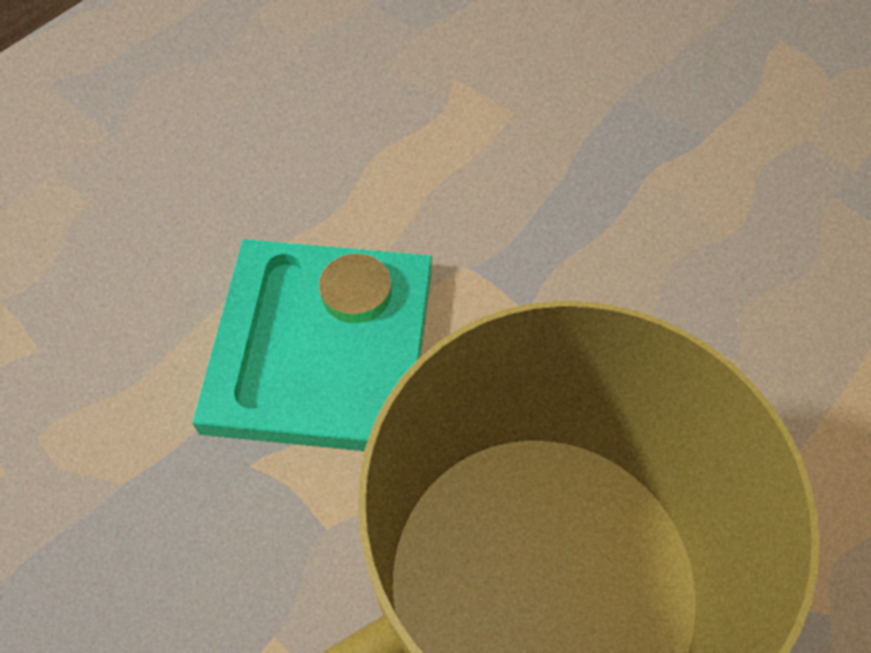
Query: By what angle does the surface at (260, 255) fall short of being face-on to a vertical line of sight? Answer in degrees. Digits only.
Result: 1
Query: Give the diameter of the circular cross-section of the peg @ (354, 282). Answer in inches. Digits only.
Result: 1.0
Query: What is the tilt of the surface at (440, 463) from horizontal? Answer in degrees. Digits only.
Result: 86
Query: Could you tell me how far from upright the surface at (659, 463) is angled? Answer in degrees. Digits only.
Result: 3
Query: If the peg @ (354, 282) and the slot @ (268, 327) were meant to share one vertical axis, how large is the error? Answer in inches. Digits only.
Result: 1.3
